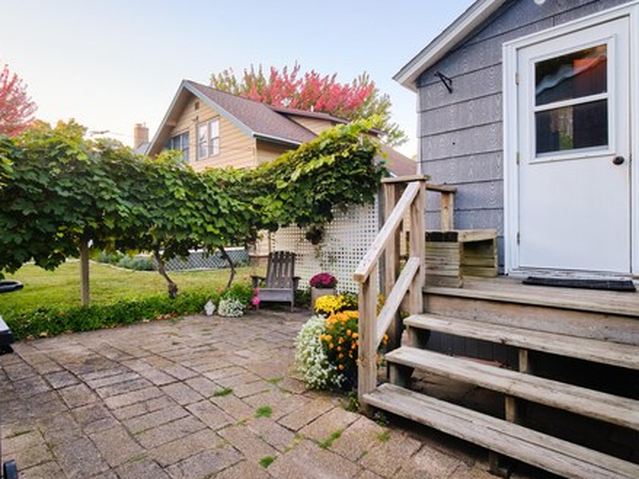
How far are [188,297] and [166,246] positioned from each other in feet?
2.81

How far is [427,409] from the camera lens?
221 centimetres

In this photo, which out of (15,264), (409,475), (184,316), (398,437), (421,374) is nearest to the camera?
(409,475)

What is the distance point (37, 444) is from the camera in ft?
6.50

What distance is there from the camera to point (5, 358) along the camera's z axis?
330cm

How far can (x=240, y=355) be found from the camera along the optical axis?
11.9 feet

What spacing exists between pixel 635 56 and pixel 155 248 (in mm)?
5561

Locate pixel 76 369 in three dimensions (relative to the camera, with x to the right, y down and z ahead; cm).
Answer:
(-216, 115, 312)

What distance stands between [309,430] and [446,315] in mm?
1309

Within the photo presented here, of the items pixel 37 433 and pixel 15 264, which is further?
pixel 15 264

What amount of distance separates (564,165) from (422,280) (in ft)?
5.73

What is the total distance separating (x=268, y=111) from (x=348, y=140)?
9489mm

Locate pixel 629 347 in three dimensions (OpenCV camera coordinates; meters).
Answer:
(1.61, 0.57, 2.16)

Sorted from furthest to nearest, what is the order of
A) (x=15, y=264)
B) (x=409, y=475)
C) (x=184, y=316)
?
(x=184, y=316) > (x=15, y=264) > (x=409, y=475)

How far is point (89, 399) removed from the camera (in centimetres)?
255

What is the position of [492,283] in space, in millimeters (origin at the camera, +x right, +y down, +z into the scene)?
(1384, 361, 3241)

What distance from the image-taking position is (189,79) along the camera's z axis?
41.8 feet

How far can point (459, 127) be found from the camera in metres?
4.13

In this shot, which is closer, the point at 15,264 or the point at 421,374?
the point at 421,374

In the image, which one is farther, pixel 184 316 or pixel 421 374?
pixel 184 316

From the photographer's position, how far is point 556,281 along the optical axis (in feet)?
10.2

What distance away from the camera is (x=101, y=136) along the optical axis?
4376 millimetres

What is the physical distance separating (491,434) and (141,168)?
182 inches
